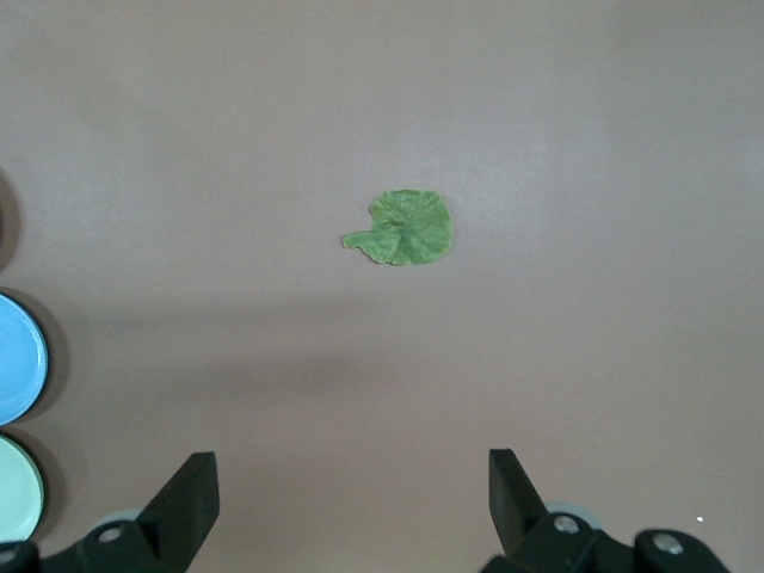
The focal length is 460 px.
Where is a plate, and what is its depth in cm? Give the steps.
Position in the image: (22, 343)
Opposite edges: (23, 310), (23, 413)
Size in the image = 413 - 310 = 103 px
Actual size ≈ 14.3 cm
Depth = focal length · actual size / size in the image = 460 · 14.3 / 103 = 63.9 cm
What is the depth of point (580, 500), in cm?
66.5
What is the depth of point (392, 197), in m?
0.62
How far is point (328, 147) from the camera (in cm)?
61.6
